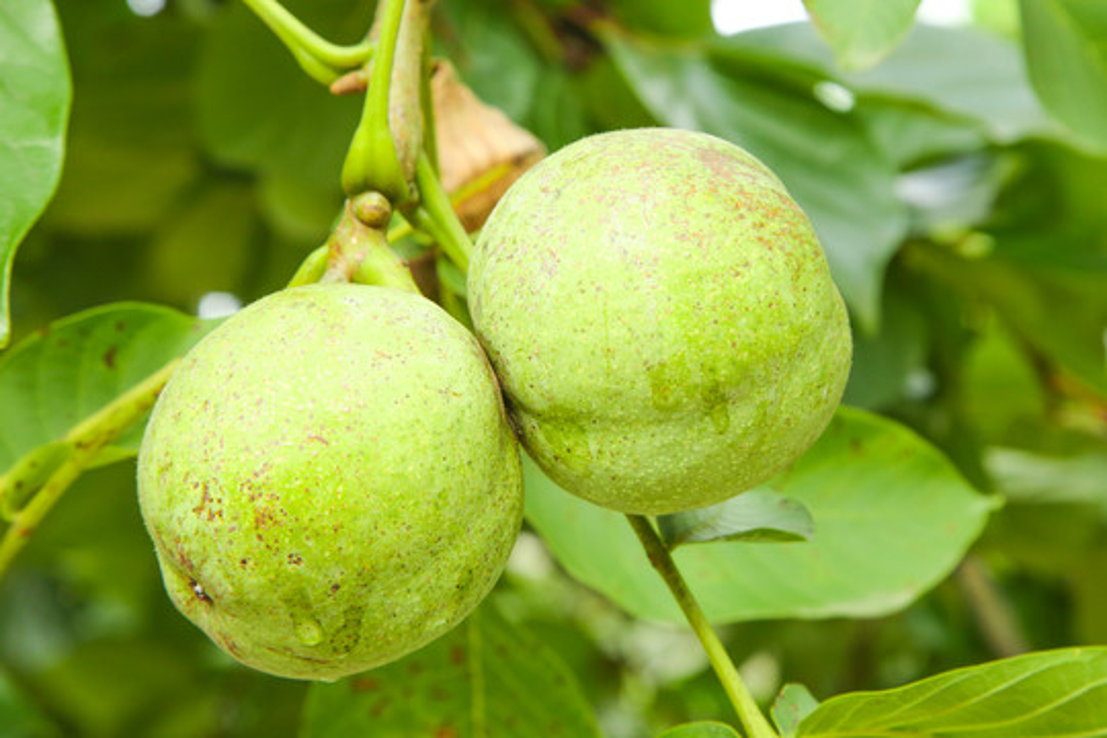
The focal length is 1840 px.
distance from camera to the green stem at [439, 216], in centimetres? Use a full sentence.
The z-distance from the camera to the green stem at [439, 216] is 24.0 cm.

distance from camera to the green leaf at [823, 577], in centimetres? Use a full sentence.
The z-distance from the camera to the green leaf at [823, 577] is 29.4 cm.

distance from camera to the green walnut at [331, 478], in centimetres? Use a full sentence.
The z-distance from the camera to the green walnut at [331, 478] is 20.0 cm.

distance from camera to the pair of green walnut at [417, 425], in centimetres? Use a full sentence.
The z-distance from the camera to the pair of green walnut at [417, 425] is 20.4 cm.

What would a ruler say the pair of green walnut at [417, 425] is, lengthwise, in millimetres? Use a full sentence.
Measured along its longest side, the pair of green walnut at [417, 425] is about 83 mm.

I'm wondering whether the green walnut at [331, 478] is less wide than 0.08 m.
Yes

